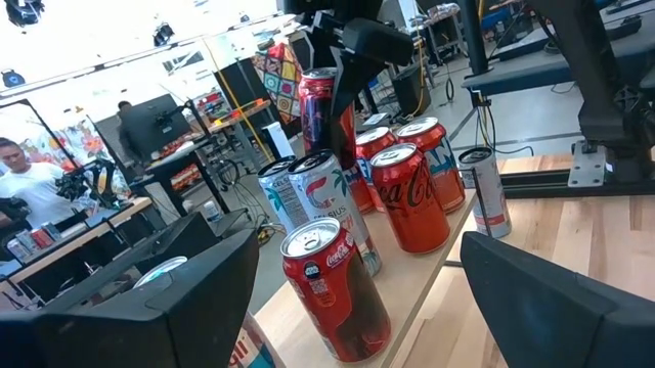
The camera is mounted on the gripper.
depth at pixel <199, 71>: 525.4 centimetres
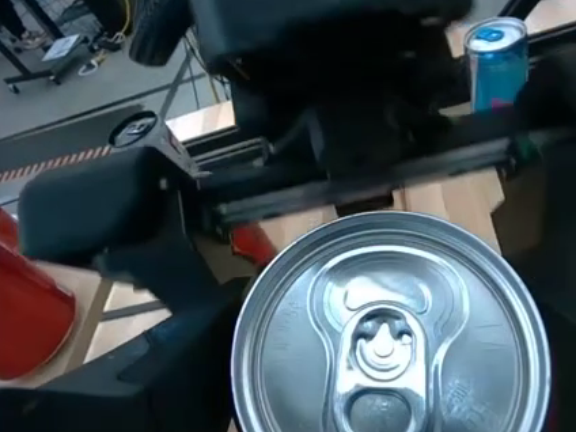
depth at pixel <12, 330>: 27.1 centimetres
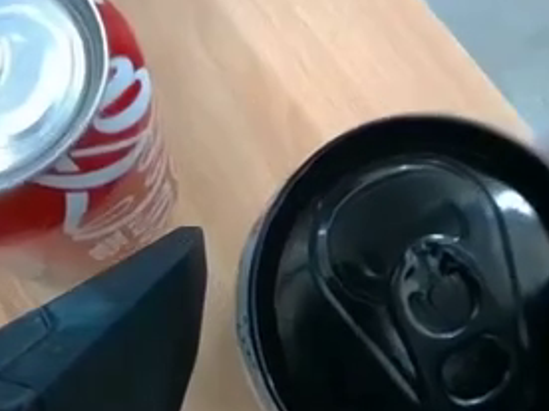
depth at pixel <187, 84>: 26.0 centimetres
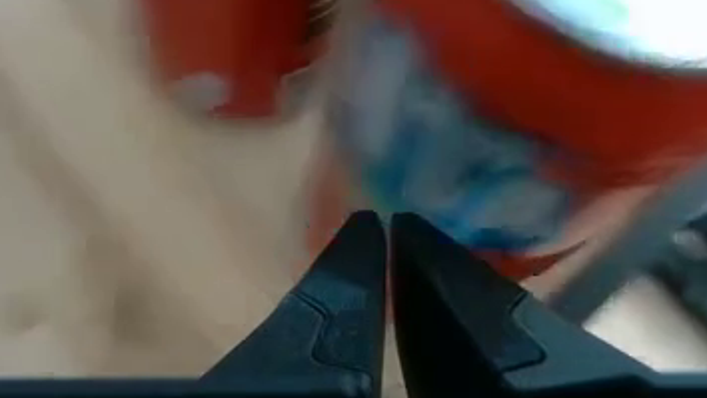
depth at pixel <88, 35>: 36.7 centimetres
